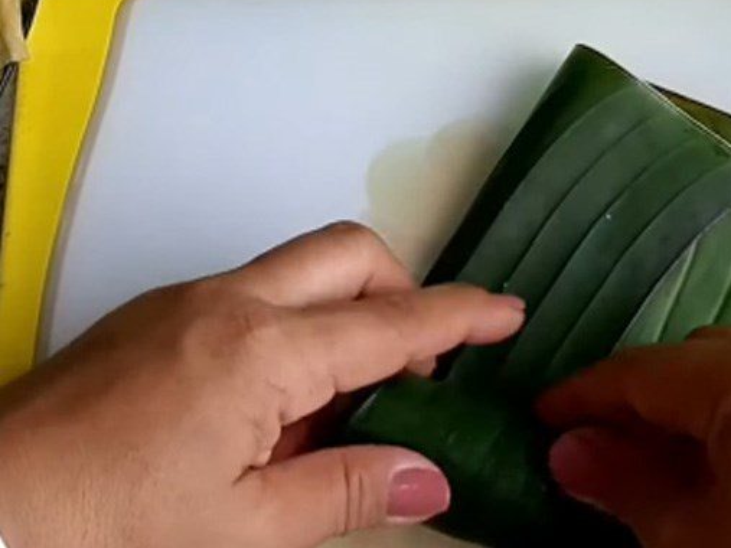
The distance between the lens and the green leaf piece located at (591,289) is seventy-seven centimetres.
